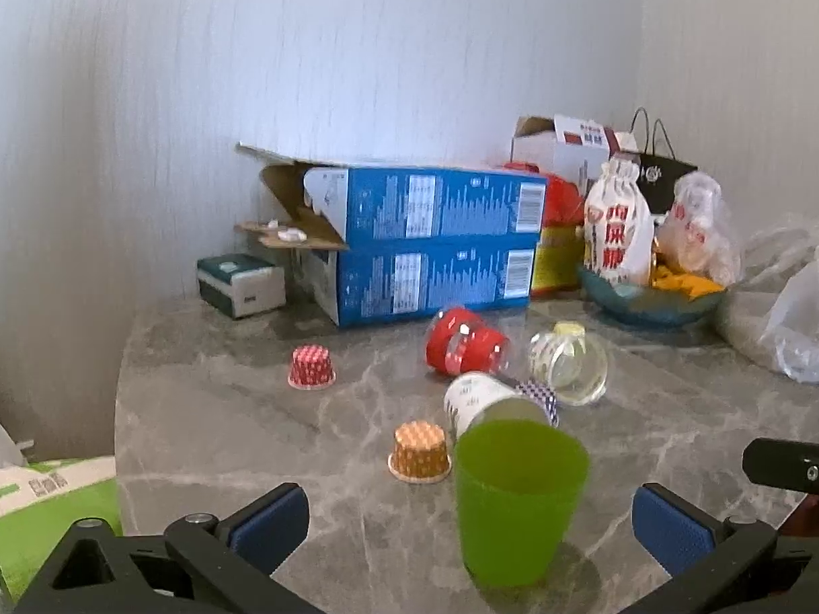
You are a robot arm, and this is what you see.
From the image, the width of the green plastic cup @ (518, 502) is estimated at 2.5 inches.
